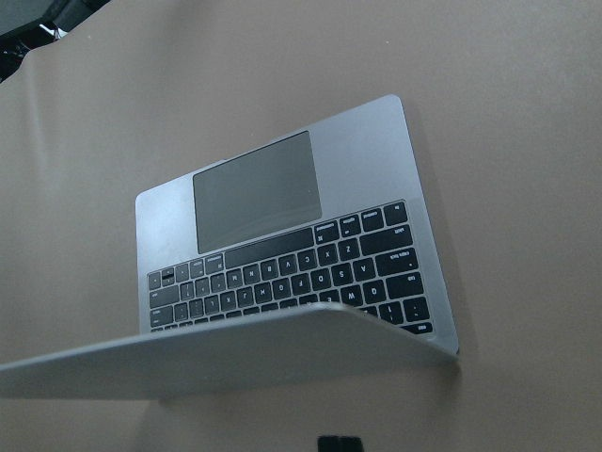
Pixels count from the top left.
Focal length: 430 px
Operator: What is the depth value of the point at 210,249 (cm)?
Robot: About 42.5 centimetres.
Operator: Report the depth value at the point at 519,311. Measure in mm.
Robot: About 298 millimetres.
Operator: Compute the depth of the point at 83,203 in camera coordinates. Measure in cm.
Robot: About 54.7 centimetres.
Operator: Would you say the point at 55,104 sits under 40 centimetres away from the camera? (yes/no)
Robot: No.
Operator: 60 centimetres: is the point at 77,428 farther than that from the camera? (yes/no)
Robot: No.
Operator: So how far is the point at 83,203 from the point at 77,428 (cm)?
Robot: About 26.1 centimetres.
